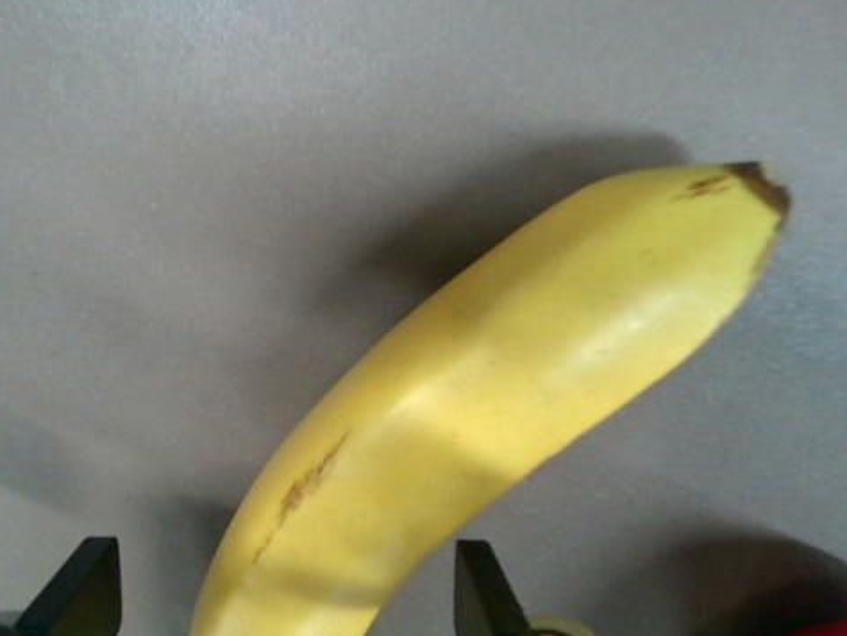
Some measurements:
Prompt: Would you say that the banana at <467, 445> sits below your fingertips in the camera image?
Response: No.

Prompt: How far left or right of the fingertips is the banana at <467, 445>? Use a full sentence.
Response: Lining my fingers up with the banana at <467, 445> takes a sideways move of 1.4 inches to the right.

